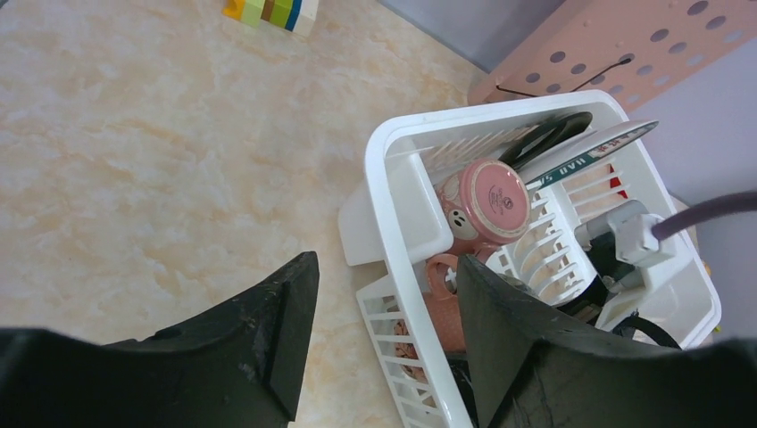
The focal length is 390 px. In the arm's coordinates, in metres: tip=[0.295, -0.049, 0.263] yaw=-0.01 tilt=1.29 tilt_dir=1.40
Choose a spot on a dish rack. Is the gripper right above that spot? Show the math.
Dish rack: at (455, 135)
Spot straight below the gripper: (255, 323)
Error right in the image ≈ 0.134 m
Error up in the image ≈ 0.164 m
Image right, in the arm's axes = (cos(yaw), sin(yaw)) = (cos(-0.01), sin(-0.01)) = (1.000, -0.010)
Image up, in the arm's axes = (-sin(yaw), cos(yaw)) = (0.010, 1.000)
Move = error right × image right + error up × image up = 0.134 × (1.000, -0.010) + 0.164 × (0.010, 1.000) = (0.136, 0.163) m
Goal = tip + move = (0.295, -0.049) + (0.136, 0.163) = (0.431, 0.114) m
Distance to move = √(0.136² + 0.163²) = 0.212 m
Lined up (within 0.02 m)? 0.212 ≥ 0.02, so no
